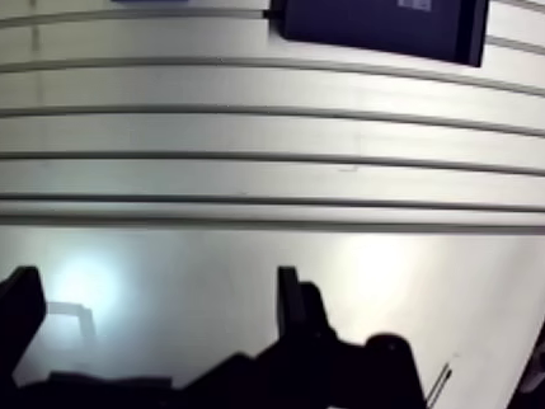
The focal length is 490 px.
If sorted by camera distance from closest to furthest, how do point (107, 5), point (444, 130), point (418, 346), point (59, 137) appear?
point (107, 5) → point (59, 137) → point (444, 130) → point (418, 346)

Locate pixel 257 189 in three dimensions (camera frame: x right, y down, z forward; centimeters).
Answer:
(-1.7, -1.6, 52.9)

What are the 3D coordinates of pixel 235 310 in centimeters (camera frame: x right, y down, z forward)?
(-4.4, 12.7, 57.6)

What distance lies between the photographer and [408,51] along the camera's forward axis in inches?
18.70

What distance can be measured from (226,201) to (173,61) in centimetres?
16.2

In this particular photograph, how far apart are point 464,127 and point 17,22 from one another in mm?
506

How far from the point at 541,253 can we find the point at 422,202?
199mm

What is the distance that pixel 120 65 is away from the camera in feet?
1.534

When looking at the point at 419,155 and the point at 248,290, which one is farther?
the point at 248,290

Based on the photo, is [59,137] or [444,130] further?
[444,130]

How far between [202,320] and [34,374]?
10.49 inches

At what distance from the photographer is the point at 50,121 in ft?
1.573

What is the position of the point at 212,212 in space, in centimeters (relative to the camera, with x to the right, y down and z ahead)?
(-6.6, 0.9, 53.7)

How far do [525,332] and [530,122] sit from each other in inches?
12.16

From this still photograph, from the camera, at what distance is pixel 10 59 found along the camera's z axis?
448 millimetres

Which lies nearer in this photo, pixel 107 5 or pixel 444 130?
pixel 107 5

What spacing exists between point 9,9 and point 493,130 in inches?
21.84

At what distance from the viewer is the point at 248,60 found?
0.481 meters

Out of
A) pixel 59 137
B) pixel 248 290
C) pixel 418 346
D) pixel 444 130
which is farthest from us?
pixel 418 346

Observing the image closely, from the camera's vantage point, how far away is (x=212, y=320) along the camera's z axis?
0.579 metres

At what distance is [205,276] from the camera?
555mm

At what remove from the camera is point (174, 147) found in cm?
50.4

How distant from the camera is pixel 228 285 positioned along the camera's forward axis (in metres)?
0.561
